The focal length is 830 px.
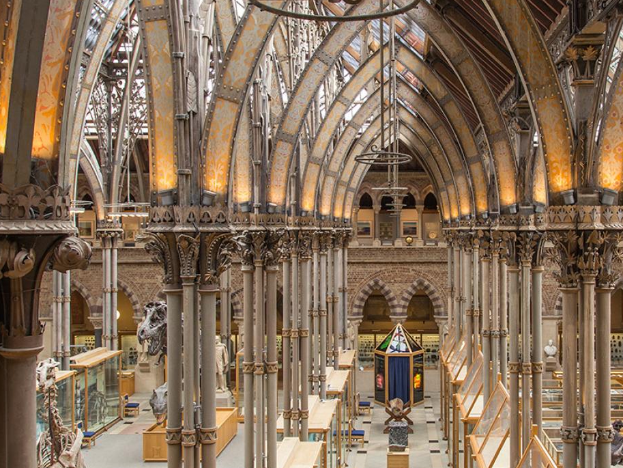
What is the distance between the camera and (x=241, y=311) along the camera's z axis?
32.5 meters

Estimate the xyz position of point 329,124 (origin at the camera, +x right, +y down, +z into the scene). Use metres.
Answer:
(0.35, -2.10, 15.98)

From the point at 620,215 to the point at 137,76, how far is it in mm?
19354

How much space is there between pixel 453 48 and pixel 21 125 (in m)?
8.85

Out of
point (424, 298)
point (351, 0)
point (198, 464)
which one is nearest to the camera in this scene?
point (351, 0)

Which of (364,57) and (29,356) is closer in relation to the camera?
(29,356)

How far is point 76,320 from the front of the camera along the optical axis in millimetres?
36505

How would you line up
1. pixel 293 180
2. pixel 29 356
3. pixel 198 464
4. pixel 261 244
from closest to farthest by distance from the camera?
pixel 29 356, pixel 198 464, pixel 261 244, pixel 293 180

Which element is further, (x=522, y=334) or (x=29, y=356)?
(x=522, y=334)

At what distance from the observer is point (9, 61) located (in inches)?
158

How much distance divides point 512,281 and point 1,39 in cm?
1122

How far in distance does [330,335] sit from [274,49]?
1278 cm

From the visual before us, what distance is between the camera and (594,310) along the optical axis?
876cm

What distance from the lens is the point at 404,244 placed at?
32.9 meters

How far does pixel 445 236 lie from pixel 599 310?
827 inches

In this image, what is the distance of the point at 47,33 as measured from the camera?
4.12 meters

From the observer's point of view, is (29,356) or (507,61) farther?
(507,61)

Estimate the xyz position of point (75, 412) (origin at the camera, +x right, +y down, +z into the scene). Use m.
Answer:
(-5.69, 4.32, 20.81)

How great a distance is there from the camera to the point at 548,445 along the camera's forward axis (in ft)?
41.9

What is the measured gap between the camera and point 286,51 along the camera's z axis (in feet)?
46.5

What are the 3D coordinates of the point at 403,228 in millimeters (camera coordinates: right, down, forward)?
(4154, -245, 37050)

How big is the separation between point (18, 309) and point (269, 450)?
295 inches

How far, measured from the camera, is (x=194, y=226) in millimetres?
8214
